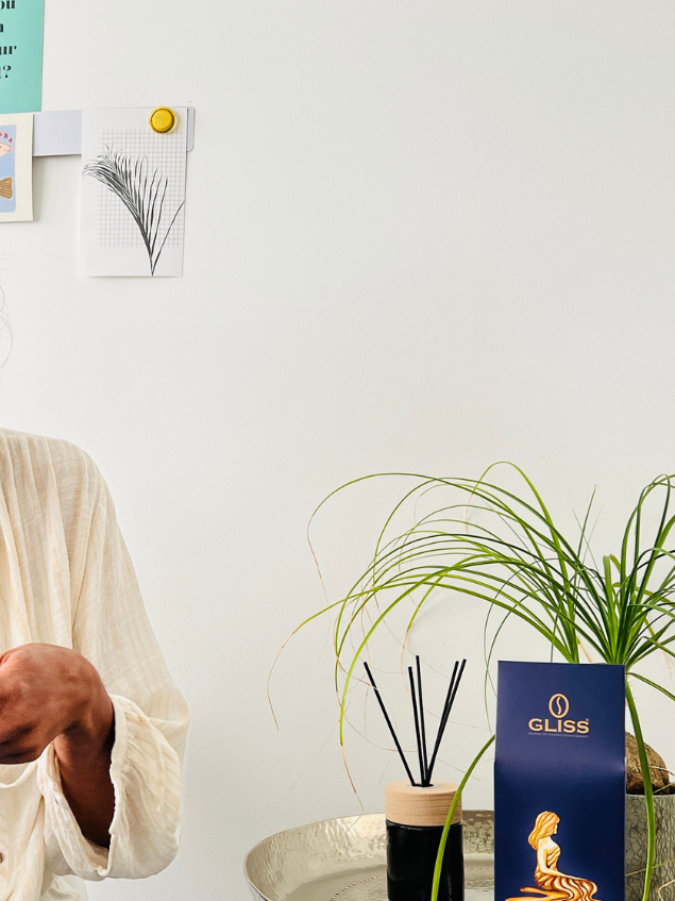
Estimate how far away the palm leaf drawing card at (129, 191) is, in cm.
133.0
